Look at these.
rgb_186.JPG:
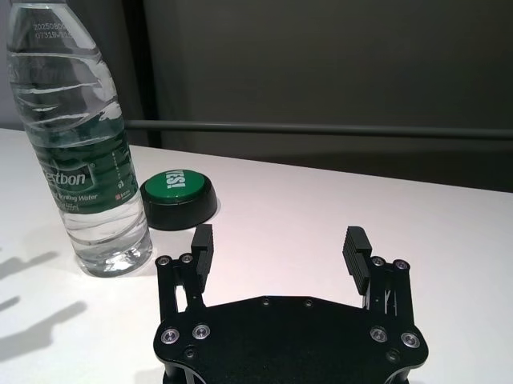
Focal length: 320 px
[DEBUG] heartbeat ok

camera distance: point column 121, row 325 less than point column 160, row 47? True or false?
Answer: True.
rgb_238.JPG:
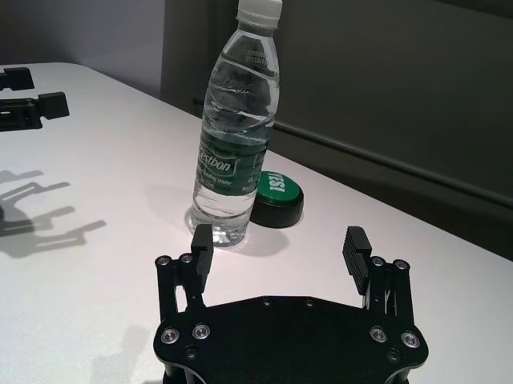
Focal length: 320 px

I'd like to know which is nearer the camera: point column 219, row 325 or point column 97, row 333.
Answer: Point column 219, row 325.
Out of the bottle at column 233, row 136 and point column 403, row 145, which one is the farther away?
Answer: Point column 403, row 145.
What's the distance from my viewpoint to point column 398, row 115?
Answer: 34.0 inches.
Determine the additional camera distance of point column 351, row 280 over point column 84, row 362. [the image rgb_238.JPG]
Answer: 5.0 inches.
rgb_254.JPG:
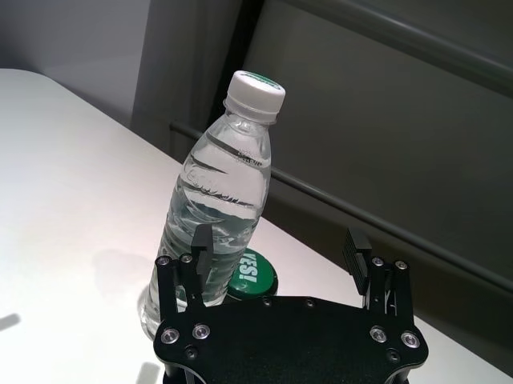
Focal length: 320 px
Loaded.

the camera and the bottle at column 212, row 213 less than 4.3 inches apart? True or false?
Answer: False.
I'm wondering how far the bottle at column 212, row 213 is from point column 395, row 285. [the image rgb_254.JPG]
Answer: 4.0 inches.
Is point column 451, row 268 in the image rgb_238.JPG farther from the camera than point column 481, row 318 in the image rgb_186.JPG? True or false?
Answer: True.
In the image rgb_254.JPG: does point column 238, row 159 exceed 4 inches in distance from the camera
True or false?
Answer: True.
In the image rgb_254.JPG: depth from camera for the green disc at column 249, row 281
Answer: 12.2 inches.
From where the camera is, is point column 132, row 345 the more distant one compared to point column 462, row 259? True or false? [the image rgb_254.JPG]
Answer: False.
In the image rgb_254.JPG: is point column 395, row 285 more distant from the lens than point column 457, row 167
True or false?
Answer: False.
